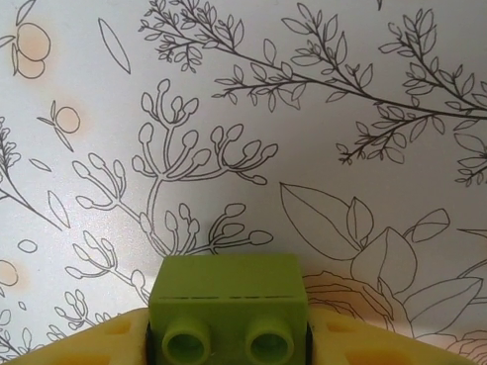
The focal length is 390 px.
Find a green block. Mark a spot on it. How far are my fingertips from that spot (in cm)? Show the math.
Where the fingertips would meet: pixel (229, 327), depth ~ 9.3 cm
Green block: pixel (229, 314), depth ~ 7.6 cm
Forward = object depth - fingertip depth = 7.6 - 9.3 = -1.7 cm
Right of the fingertips ~ 0.0 cm
Down from the fingertips ~ -0.9 cm
Straight-line distance = sqrt(forward**2 + right**2 + down**2) = sqrt((-1.7)**2 + 0.0**2 + (-0.9)**2) = 1.9 cm
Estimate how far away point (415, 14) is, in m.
0.079
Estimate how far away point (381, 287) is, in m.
0.097
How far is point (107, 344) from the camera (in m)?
0.073
